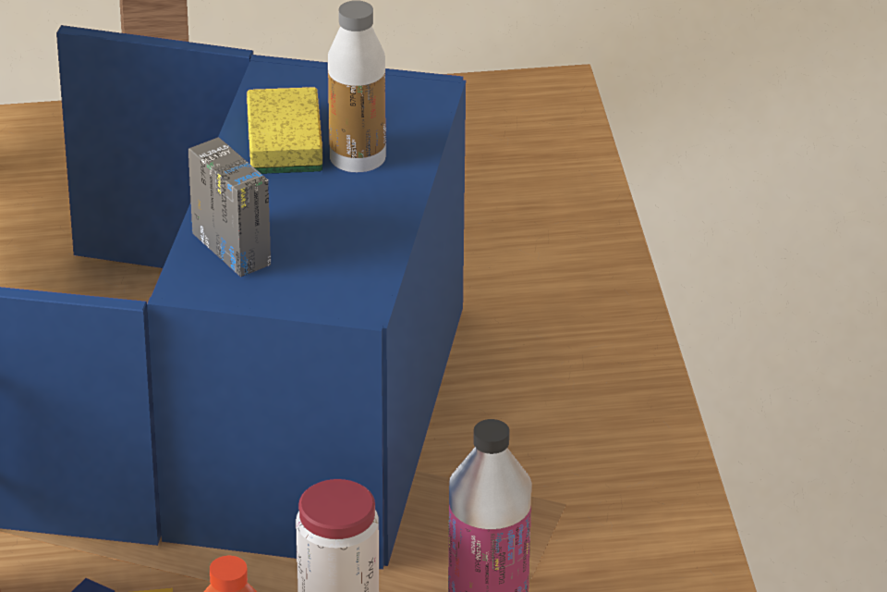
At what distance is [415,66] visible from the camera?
4.94m

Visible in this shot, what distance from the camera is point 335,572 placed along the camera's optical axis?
267.5 centimetres

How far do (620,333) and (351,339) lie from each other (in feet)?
1.60

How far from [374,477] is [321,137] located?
0.31 meters

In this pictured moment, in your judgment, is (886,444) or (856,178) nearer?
(886,444)

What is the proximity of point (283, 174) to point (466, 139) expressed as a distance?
0.54 m

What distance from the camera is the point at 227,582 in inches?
101.27

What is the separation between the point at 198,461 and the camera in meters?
2.79

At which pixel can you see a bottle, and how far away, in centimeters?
(490, 516), 268.5 centimeters

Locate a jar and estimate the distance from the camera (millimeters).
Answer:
(337, 538), 2657 millimeters

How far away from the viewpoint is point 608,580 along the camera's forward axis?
110.91 inches

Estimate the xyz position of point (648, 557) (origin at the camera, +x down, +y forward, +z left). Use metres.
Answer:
(0.230, 2.842, -0.181)

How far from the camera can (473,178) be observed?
3.31 metres

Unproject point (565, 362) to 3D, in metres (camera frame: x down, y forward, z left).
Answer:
(0.063, 3.064, -0.117)

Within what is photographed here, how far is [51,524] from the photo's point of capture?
2.85m

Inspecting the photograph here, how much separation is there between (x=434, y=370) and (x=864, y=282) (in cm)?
163.9

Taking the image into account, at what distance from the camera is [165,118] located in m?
3.06

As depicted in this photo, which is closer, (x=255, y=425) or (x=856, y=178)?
(x=255, y=425)
